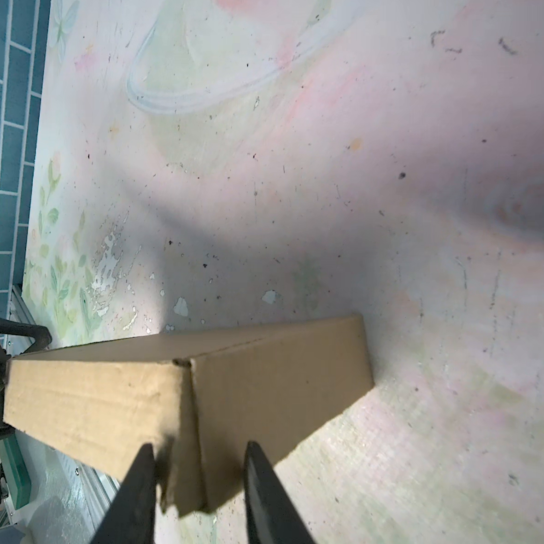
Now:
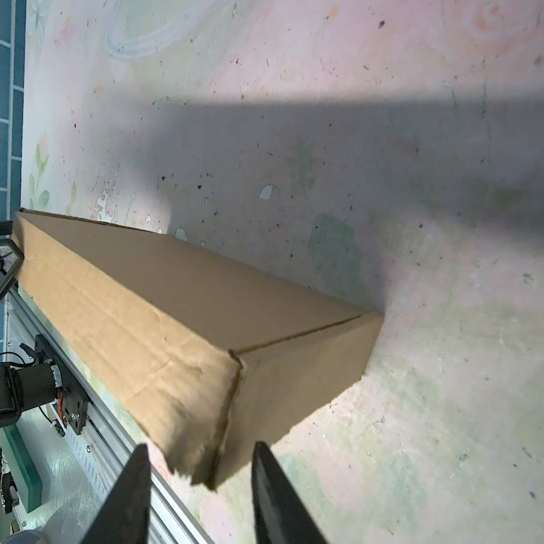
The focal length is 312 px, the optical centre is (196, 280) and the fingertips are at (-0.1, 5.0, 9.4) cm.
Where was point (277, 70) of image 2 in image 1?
[293, 181]
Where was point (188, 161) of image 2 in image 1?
[196, 236]
